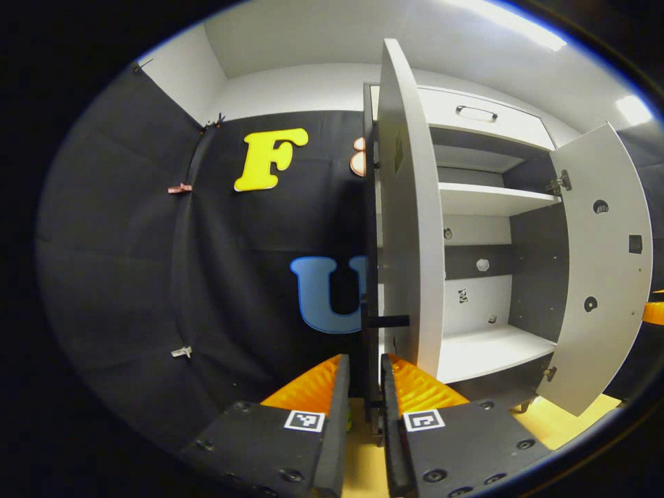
the surface at (482, 230) distance from viewpoint = 62 cm
depth reading for the surface at (255, 170) = 79 cm
nearer of the surface at (192, 191) and the surface at (421, 128) = the surface at (421, 128)
the surface at (534, 281) compared to the surface at (199, 299), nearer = the surface at (534, 281)
